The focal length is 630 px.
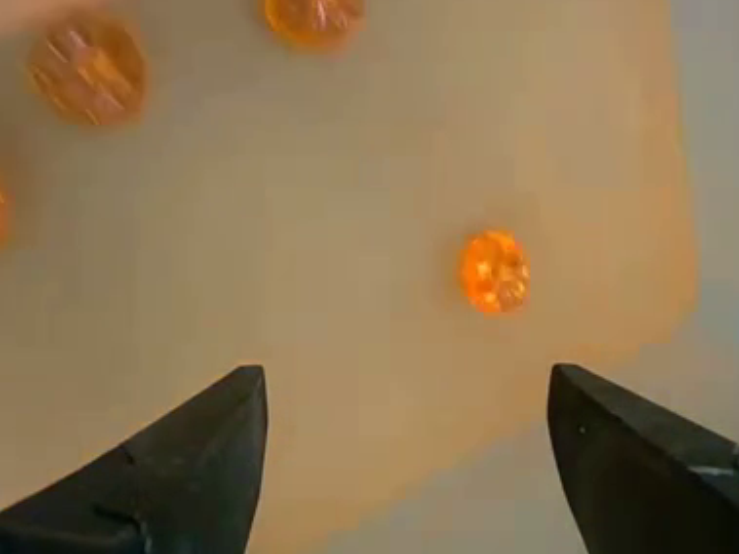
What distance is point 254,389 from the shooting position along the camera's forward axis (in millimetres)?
91

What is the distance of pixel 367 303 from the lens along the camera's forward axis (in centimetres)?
18.4

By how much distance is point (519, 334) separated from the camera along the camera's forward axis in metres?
0.209

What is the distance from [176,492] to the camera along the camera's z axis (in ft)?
0.200

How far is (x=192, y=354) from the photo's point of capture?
16.8 centimetres

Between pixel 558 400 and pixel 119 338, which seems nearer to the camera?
pixel 558 400

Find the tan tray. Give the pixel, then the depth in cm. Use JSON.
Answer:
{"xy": [318, 387], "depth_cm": 18.6}

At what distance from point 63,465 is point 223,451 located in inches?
4.52

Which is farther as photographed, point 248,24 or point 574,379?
point 248,24

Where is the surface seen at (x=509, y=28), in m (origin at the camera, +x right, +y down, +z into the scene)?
(0.038, -0.068, 0.174)

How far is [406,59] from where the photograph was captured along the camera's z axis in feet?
0.543

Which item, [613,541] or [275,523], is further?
[275,523]

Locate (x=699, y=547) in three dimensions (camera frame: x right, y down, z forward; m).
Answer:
(0.037, 0.030, 0.070)

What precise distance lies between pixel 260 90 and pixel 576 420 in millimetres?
105

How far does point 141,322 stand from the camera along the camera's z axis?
0.527 ft

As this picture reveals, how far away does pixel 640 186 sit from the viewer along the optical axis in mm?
208

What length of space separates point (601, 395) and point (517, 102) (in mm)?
112

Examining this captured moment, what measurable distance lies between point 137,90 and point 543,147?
0.114 metres
